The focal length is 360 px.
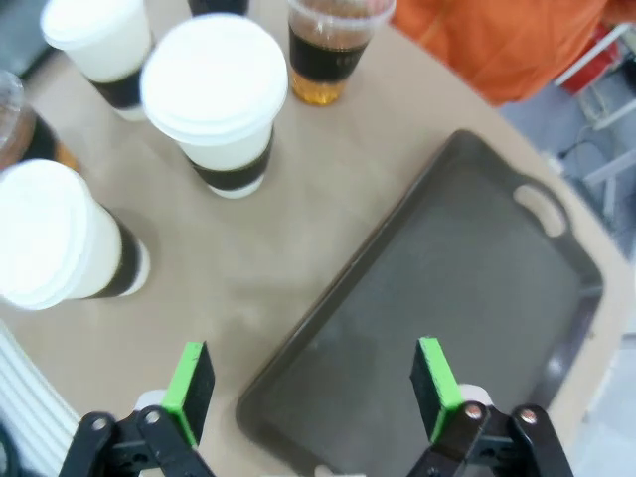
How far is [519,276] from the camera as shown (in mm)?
370

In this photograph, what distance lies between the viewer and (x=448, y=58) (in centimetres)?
47.4

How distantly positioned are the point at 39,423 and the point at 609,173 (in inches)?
80.68

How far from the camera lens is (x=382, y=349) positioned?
336mm

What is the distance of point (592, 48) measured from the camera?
123.1cm

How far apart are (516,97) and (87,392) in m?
0.733

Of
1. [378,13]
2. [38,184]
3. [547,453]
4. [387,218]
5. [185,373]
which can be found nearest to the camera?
[547,453]

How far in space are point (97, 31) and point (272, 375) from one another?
1.036 ft

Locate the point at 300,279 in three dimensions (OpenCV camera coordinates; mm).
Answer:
(-17, 31, 340)

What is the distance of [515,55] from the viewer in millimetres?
408

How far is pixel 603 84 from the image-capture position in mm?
1696

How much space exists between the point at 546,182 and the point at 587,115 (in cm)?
189.9

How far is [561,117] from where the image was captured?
62.14 inches

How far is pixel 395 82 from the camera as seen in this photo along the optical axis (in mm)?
391

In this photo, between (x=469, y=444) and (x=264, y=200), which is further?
(x=264, y=200)

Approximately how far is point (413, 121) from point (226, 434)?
38.7 centimetres

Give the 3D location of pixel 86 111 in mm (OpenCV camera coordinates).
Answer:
(-269, -157, 336)

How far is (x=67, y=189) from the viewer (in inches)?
6.44

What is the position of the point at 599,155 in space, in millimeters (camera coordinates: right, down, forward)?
(1629, -533, 1586)

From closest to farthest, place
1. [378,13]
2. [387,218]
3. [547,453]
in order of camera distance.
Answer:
1. [547,453]
2. [378,13]
3. [387,218]

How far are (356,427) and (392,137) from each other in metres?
0.305

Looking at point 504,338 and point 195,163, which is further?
point 504,338

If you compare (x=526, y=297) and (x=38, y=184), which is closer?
(x=38, y=184)
